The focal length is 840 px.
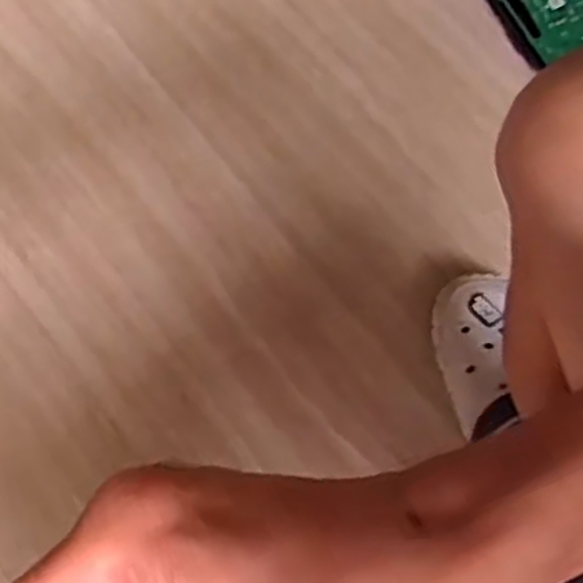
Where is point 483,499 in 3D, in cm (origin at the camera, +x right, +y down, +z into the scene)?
(4.8, 5.3, 22.3)

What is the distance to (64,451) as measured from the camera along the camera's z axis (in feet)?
2.447

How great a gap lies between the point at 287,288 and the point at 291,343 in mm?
53

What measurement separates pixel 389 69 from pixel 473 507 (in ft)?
2.403

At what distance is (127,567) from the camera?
0.658 feet

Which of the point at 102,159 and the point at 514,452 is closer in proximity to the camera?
the point at 514,452

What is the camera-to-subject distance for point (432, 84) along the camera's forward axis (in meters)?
0.879

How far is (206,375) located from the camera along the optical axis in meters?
0.790

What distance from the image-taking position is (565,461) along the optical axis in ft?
0.765

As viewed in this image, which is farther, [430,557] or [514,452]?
[514,452]

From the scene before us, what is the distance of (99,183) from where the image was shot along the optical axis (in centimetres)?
83.9

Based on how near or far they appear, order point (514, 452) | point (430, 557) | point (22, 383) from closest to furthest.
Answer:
point (430, 557), point (514, 452), point (22, 383)

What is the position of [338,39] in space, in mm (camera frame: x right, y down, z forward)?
(50, -273, 897)

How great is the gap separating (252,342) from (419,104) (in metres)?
0.306

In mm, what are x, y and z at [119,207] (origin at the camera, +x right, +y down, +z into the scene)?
(-173, -85, 832)

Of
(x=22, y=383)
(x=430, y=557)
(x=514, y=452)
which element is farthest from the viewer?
(x=22, y=383)

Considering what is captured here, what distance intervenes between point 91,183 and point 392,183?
303 mm

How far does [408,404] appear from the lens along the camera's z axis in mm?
771

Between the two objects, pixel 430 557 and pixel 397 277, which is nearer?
pixel 430 557

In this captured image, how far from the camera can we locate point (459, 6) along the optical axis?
0.910 metres

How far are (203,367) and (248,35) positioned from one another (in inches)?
14.29

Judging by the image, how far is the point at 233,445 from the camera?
0.769m
